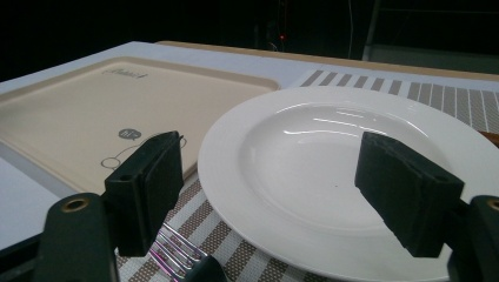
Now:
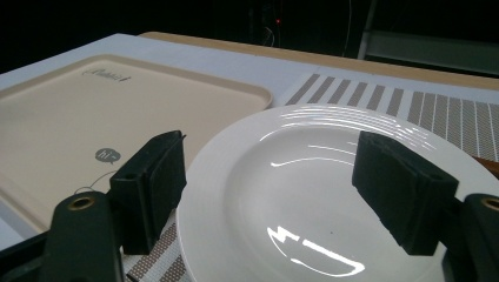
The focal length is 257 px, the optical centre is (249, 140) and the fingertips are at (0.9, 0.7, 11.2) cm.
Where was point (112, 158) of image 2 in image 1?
[134, 135]
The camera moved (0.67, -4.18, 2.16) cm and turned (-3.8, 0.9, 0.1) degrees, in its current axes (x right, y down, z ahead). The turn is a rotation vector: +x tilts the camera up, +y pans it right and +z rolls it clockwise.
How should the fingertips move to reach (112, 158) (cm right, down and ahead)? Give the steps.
Same point in image 1: (134, 135)
Lens distortion: small
Without the rotation = (134, 135) rotated by (3.8, -0.9, -0.1) degrees = (129, 118)
Parallax in y = 118 − 158 = -40 px
Pixels from centre = 118 − 140 = -22 px
Depth = (focal length × move down − pixels from centre × move ahead) ÷ parallax = (257 × (-4.18) − (-22) × 2.16) ÷ (-40) = (-1074.26 − (-47.52)) ÷ (-40) = -1026.74 ÷ (-40) = 25.7 cm
Right of the camera = (x − centre x) × depth ÷ focal length = (112 − 249) × 25.7 ÷ 257 = -13.7 cm
Down from the camera = (y − centre y) × depth ÷ focal length = (158 − 140) × 25.7 ÷ 257 = 1.8 cm
From the fingertips = (right, down, depth) − fingertips = (-13.7, 1.8, 25.7) − (0.9, 0.7, 11.2) = (-14.6, 1.1, 14.5) cm
Between the fingers? no
